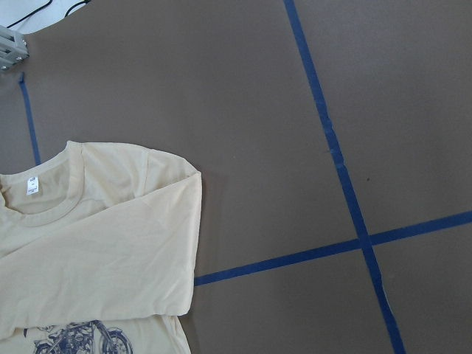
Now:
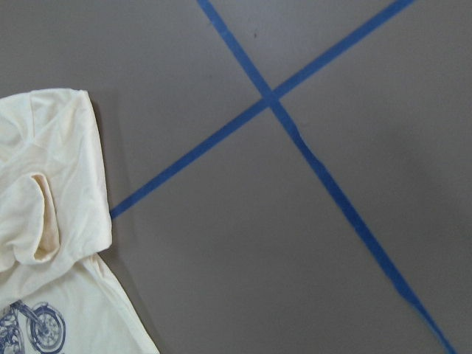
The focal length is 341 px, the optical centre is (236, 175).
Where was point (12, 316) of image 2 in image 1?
[90, 328]
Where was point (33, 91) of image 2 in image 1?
[152, 149]
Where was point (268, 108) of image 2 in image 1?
[360, 249]
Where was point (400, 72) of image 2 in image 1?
out of view
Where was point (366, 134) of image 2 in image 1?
[443, 309]
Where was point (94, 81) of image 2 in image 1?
[207, 160]
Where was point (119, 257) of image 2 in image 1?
[192, 320]
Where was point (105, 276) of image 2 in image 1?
[177, 334]
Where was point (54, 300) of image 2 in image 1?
[128, 331]
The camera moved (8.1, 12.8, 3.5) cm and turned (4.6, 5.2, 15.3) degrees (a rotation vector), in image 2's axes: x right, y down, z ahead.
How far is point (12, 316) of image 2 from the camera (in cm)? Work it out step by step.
In image 1: (90, 328)
Lens distortion: small
Without the rotation = (90, 328) rotated by (-4.6, -5.2, -15.3) degrees = (99, 410)
Shift in y = 410 - 316 = 94 px
Pixels from centre = 410 - 175 = 235 px
Depth = (focal length × move down - pixels from centre × move ahead) / shift = (341 × 12.8 - 235 × 3.5) / 94 = (4364.8 - 822.5) / 94 = 3542.3 / 94 = 37.7 cm
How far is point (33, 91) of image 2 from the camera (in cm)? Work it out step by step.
In image 1: (152, 149)
Lens distortion: small
Without the rotation = (152, 149) rotated by (-4.6, -5.2, -15.3) degrees = (118, 204)
Shift in y = 204 - 91 = 113 px
Pixels from centre = 204 - 175 = 29 px
Depth = (focal length × move down - pixels from centre × move ahead) / shift = (341 × 12.8 - 29 × 3.5) / 113 = (4364.8 - 101.5) / 113 = 4263.3 / 113 = 37.7 cm
